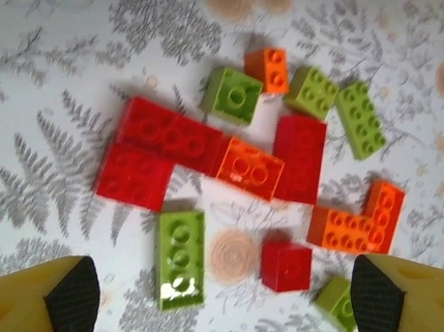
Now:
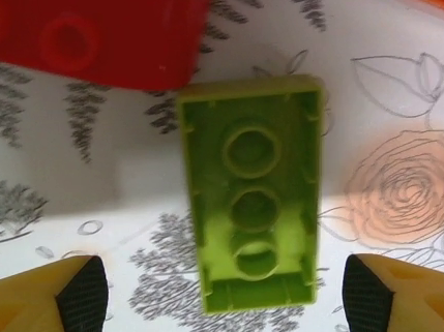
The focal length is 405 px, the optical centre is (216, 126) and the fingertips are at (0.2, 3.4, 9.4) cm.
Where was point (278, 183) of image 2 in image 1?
[190, 249]
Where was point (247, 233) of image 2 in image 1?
[178, 272]
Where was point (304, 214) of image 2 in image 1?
[199, 264]
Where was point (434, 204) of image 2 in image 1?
[243, 262]
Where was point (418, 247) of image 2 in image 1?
[240, 283]
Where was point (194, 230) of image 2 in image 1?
[154, 275]
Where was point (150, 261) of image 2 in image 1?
[132, 296]
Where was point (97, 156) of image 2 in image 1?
[119, 242]
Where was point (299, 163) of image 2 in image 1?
[197, 241]
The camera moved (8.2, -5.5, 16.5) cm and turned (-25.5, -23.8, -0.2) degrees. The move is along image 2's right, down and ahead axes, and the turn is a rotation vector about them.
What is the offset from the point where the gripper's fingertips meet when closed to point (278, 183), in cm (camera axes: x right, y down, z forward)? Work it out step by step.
Same point in image 1: (190, 249)
Lens distortion: small
Corrected for the turn = (190, 249) rotated by (25.5, 23.8, 0.2) degrees = (365, 64)
Shift in y = 64 - 183 = -119 px
Pixels from centre = 64 - 126 = -62 px
Depth = (focal length * move down - pixels from centre * move ahead) / shift = (405 * (-5.5) - (-62) * 16.5) / (-119) = (-2227.5 - (-1023)) / (-119) = -1204.5 / (-119) = 10.1 cm
Right of the camera = (x - centre x) * depth / focal length = (278 - 216) * 10.1 / 405 = 1.5 cm
Down from the camera = (y - centre y) * depth / focal length = (183 - 126) * 10.1 / 405 = 1.4 cm
Offset = (right, down, depth) - fingertips = (1.5, 1.4, 10.1) - (0.2, 3.4, 9.4) = (1.3, -2.0, 0.7) cm
Between the fingers? no
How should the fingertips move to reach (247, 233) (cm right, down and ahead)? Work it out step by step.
Same point in image 1: (178, 272)
Lens distortion: small
Corrected for the turn = (178, 272) rotated by (25.5, 23.8, 0.2) degrees = (351, 86)
Shift in y = 86 - 233 = -147 px
Pixels from centre = 86 - 126 = -40 px
Depth = (focal length * move down - pixels from centre * move ahead) / shift = (405 * (-5.5) - (-40) * 16.5) / (-147) = (-2227.5 - (-660)) / (-147) = -1567.5 / (-147) = 10.7 cm
Right of the camera = (x - centre x) * depth / focal length = (247 - 216) * 10.7 / 405 = 0.8 cm
Down from the camera = (y - centre y) * depth / focal length = (233 - 126) * 10.7 / 405 = 2.8 cm
Offset = (right, down, depth) - fingertips = (0.8, 2.8, 10.7) - (0.2, 3.4, 9.4) = (0.6, -0.6, 1.3) cm
Between the fingers? maybe
